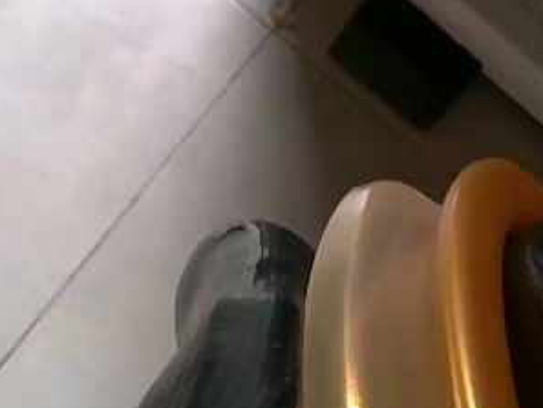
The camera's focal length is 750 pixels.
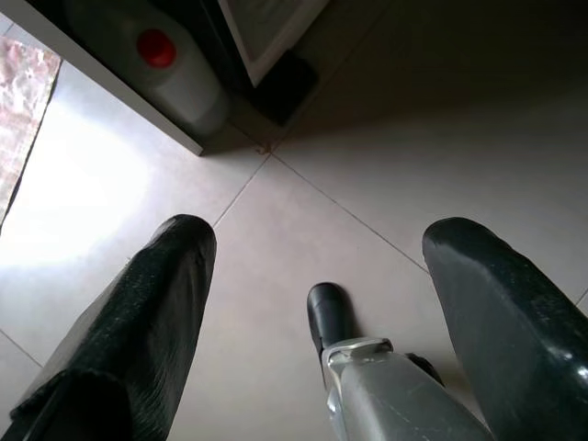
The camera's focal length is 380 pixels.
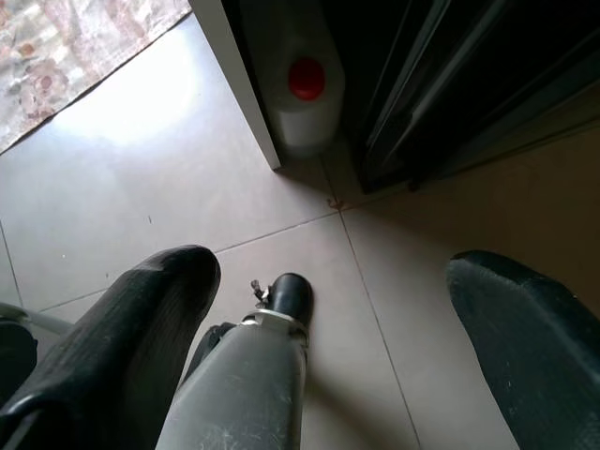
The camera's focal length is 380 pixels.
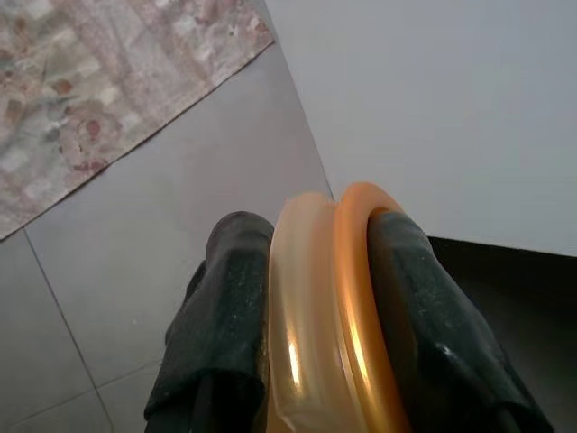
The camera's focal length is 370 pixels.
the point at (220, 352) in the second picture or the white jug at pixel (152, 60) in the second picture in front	The white jug at pixel (152, 60) in the second picture
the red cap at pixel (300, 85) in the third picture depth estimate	43.5 cm
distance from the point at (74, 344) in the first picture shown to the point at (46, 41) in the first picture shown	25.8 cm
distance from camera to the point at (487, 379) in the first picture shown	6.4 cm
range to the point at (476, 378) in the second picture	7.9 cm
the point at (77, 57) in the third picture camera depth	70.9 cm
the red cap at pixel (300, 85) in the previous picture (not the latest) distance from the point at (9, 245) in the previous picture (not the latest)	62.8 cm
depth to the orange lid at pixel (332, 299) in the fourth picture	6.9 cm
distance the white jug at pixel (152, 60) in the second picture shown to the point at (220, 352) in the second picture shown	48.8 cm
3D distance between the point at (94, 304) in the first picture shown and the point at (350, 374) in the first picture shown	60.3 cm
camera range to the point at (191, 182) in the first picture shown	65.8 cm
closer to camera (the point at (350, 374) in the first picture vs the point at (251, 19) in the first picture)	The point at (350, 374) in the first picture
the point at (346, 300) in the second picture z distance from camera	66.3 cm
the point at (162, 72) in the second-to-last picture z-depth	69.5 cm
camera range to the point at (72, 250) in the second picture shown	71.8 cm
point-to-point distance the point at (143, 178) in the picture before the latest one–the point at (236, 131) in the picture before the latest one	19.0 cm
